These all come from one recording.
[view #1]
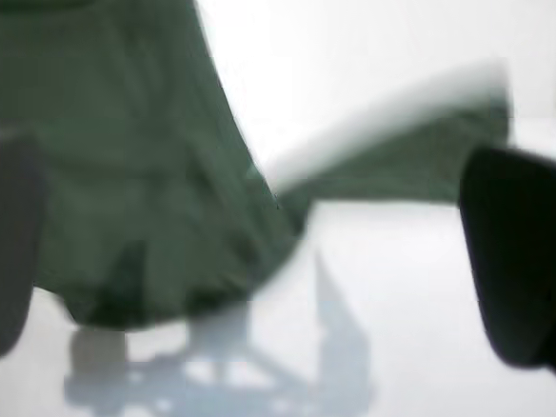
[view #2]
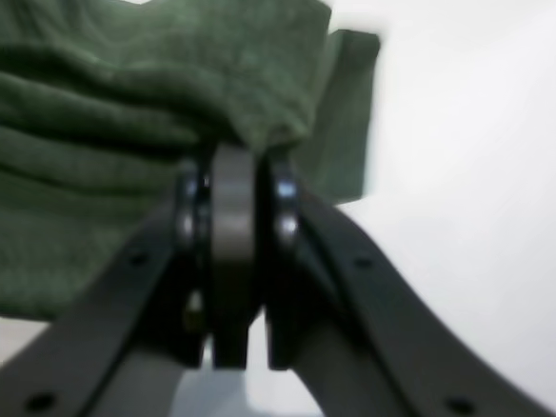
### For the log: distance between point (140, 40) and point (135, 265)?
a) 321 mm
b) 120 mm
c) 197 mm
c

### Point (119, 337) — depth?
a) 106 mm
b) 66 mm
b

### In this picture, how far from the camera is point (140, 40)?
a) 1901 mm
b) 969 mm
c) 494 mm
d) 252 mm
d

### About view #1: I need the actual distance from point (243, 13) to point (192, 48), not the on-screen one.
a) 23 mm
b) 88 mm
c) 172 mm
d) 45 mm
d

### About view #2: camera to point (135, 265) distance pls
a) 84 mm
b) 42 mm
a

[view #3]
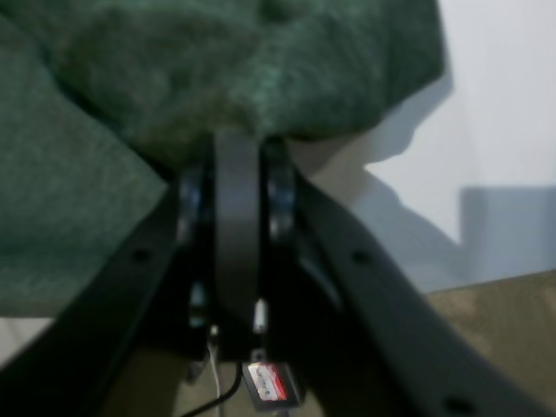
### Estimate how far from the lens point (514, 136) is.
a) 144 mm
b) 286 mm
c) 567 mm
a

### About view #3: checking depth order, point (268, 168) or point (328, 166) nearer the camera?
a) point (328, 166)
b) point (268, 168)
b

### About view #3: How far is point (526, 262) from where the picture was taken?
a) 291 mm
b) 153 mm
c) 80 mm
b

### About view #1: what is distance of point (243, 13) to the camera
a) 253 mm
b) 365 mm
b

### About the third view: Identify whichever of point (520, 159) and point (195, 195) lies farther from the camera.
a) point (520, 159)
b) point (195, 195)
a

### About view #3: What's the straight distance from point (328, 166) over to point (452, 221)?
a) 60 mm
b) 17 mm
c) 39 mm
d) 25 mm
c

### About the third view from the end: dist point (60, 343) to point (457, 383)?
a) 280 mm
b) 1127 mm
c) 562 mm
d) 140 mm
a

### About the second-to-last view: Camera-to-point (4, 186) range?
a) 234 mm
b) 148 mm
a

